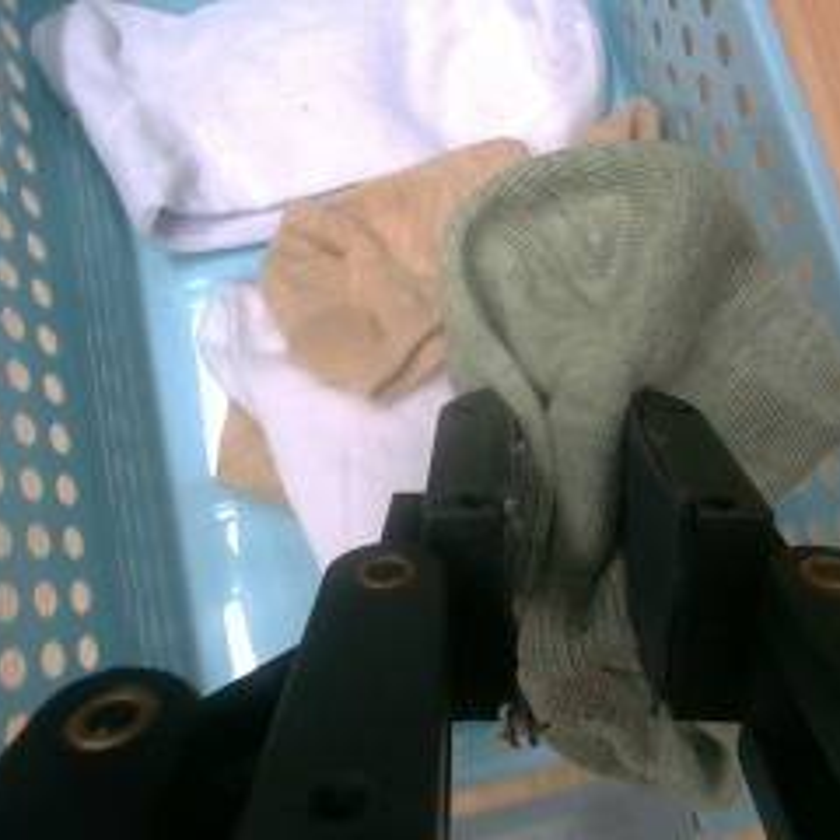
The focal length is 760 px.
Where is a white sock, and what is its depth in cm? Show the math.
Location: (250, 103)
Edges: (85, 126), (586, 126)
Size in pixels = 586 − 85 = 501 px
Actual size ≈ 15.9 cm
Distance from the camera = focal length × actual size ÷ size in pixels = 760 × 15.9 ÷ 501 = 24.1 cm
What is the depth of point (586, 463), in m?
0.098
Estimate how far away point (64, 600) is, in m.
0.198
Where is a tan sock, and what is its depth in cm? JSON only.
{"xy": [246, 460], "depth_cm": 22.3}
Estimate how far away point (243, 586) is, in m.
0.227
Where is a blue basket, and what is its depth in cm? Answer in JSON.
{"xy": [71, 558], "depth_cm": 20.6}
